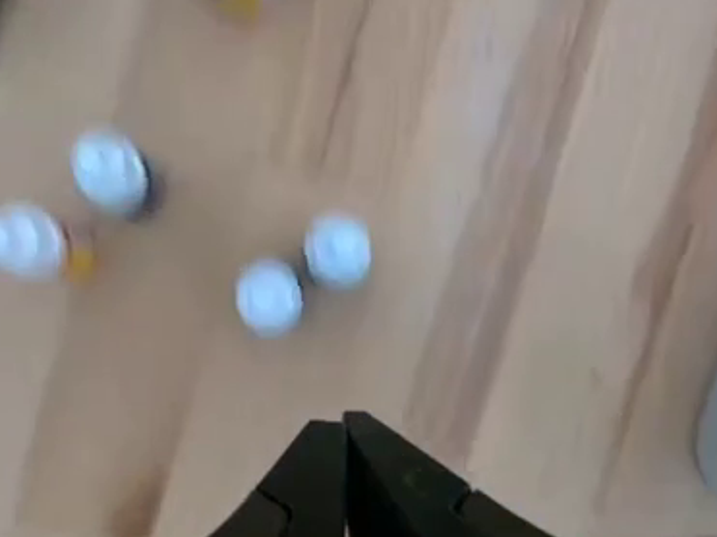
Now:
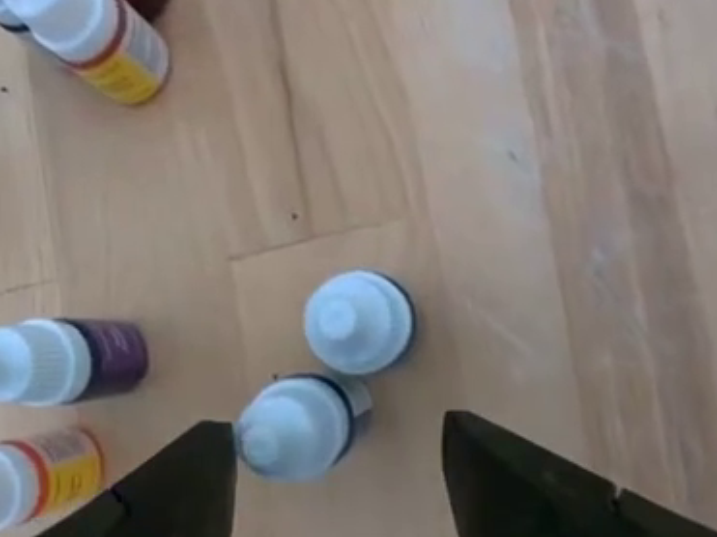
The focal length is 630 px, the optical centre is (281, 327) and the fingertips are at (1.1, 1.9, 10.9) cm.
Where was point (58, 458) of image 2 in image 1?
[77, 242]
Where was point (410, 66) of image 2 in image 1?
[430, 105]
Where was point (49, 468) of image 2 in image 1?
[73, 247]
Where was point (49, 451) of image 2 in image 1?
[74, 234]
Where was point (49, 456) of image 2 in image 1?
[74, 239]
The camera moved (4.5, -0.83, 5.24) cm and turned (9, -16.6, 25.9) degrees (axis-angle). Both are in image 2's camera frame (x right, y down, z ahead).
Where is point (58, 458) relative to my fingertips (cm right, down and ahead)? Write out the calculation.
In image 1: (77, 242)
Lens distortion: small
With the camera's turn undone = (77, 242) rotated by (-9, 16.6, -25.9) degrees = (267, 394)
Shift in x = 267 - 58 = 209 px
Pixels from centre = 267 - 281 = -14 px
Depth = (focal length * move right - pixels from centre * move ahead) / shift = (630 * 4.5 - (-14) * 5.24) / 209 = (2835 - (-73.36)) / 209 = 2908.36 / 209 = 13.9 cm
Right of the camera = (x - centre x) * depth / focal length = (58 - 281) * 13.9 / 630 = -4.9 cm
Down from the camera = (y - centre y) * depth / focal length = (458 - 327) * 13.9 / 630 = 2.9 cm
Offset = (right, down, depth) - fingertips = (-4.9, 2.9, 13.9) - (1.1, 1.9, 10.9) = (-6.0, 1.0, 3.0) cm
If I closed now, would that point be between the fingertips? no
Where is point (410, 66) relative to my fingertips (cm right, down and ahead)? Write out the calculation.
In image 1: (430, 105)
Lens distortion: small
With the camera's turn undone = (430, 105) rotated by (-9, 16.6, -25.9) degrees = (522, 109)
Shift in x = 522 - 410 = 112 px
Pixels from centre = 522 - 281 = 241 px
Depth = (focal length * move right - pixels from centre * move ahead) / shift = (630 * 4.5 - 241 * 5.24) / 112 = (2835 - 1262.84) / 112 = 1572.16 / 112 = 14.0 cm
Right of the camera = (x - centre x) * depth / focal length = (410 - 281) * 14.0 / 630 = 2.9 cm
Down from the camera = (y - centre y) * depth / focal length = (66 - 327) * 14.0 / 630 = -5.8 cm
Offset = (right, down, depth) - fingertips = (2.9, -5.8, 14.0) - (1.1, 1.9, 10.9) = (1.8, -7.7, 3.1) cm
If I closed now, would that point be between the fingertips? no
